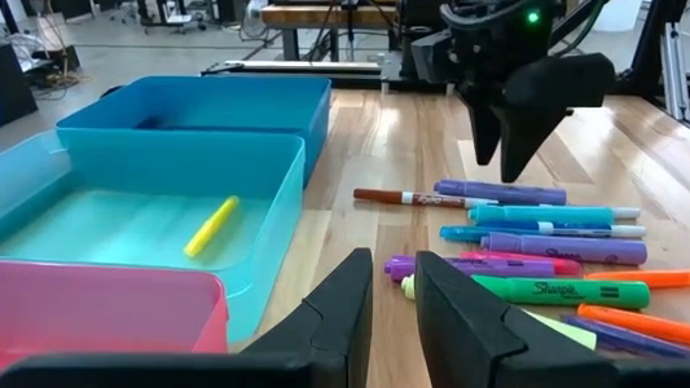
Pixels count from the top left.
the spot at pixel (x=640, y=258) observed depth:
0.31 m
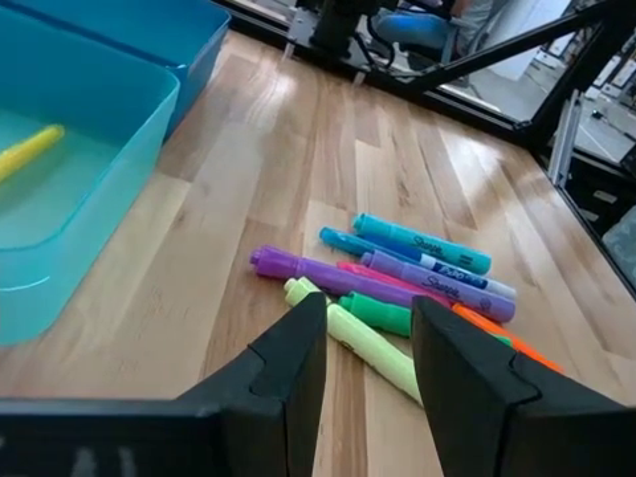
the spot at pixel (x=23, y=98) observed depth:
0.30 m
